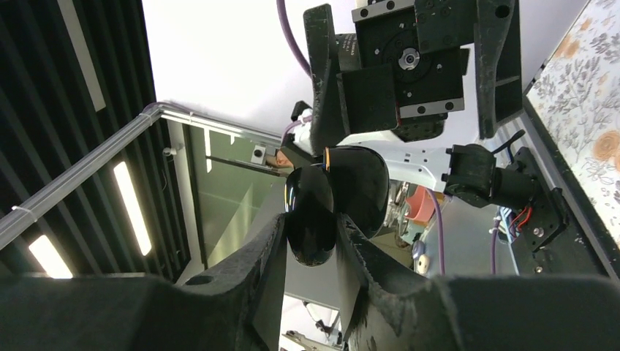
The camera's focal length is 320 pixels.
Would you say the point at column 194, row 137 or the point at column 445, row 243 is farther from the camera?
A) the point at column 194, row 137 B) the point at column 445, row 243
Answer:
A
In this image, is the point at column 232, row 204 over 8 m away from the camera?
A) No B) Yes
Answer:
A
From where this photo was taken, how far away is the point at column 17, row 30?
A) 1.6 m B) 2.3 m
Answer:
A
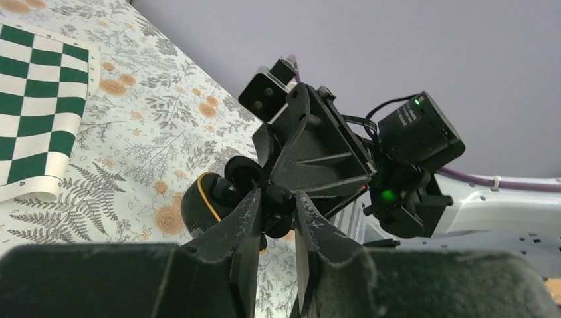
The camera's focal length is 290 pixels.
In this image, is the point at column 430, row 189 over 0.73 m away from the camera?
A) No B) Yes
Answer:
A
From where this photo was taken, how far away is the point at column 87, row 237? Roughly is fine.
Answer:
0.3 m
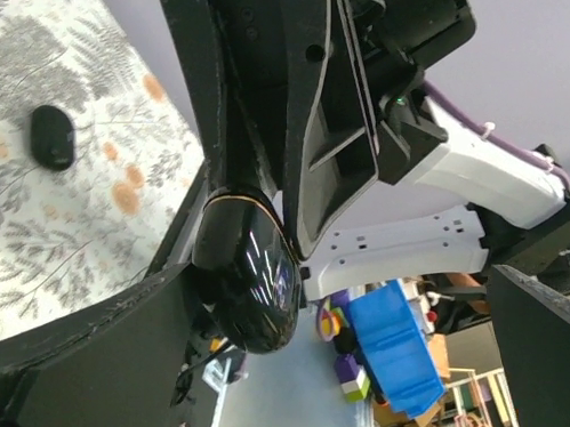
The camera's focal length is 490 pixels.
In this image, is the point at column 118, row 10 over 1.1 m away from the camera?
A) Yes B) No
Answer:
B
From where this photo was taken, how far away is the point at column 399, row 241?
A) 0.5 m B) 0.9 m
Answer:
A
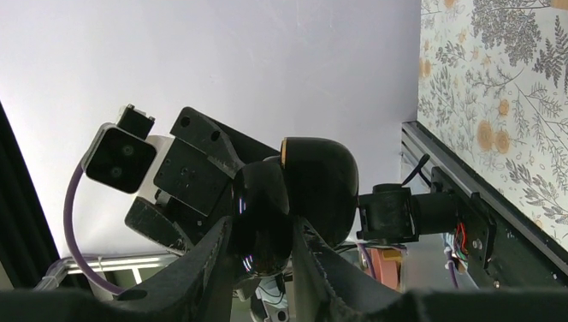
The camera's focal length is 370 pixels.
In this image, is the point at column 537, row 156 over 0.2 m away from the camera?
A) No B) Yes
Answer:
B
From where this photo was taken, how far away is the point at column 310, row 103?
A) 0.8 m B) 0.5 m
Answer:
A
